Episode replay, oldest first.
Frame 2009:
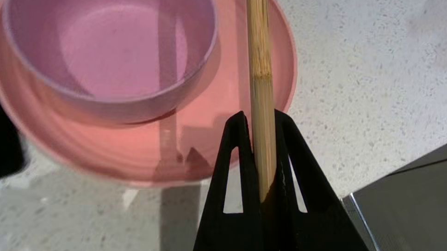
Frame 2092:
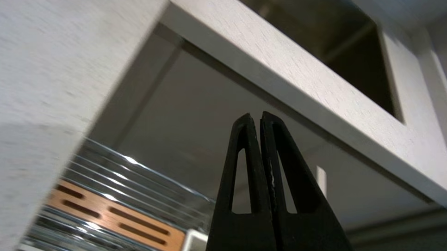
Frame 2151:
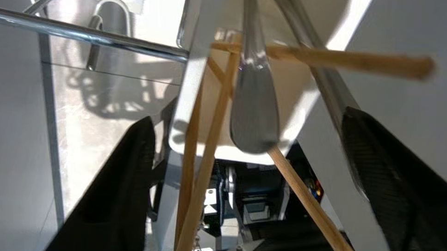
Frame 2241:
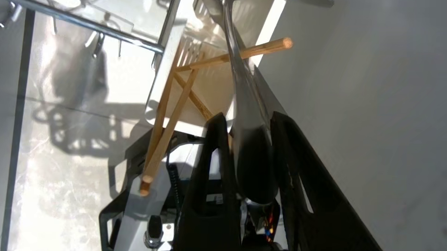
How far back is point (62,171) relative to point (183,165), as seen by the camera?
Roughly 0.184 m.
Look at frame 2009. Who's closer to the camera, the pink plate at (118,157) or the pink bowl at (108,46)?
The pink plate.
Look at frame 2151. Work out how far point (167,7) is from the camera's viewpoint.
Roughly 0.703 m.
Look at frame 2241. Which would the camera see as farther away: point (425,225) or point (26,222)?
Point (26,222).
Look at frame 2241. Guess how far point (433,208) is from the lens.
Roughly 0.138 m.
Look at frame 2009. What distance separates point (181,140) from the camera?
Roughly 0.205 m.
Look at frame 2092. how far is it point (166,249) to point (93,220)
Roughly 0.125 m.
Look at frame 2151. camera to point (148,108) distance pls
Roughly 0.838 m.
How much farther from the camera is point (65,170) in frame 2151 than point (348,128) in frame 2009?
0.680 m.
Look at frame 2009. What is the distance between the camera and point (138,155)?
Roughly 0.195 m.
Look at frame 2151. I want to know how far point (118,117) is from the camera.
Roughly 0.839 m.
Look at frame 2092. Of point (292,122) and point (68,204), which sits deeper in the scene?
Point (292,122).
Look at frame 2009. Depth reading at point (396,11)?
Roughly 0.302 m.
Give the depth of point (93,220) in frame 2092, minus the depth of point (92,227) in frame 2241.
-0.532 m.
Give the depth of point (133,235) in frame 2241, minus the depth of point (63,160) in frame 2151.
-0.176 m.
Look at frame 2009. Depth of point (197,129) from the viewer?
Roughly 0.210 m.
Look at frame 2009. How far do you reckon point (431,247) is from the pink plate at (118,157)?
Roughly 0.587 m.
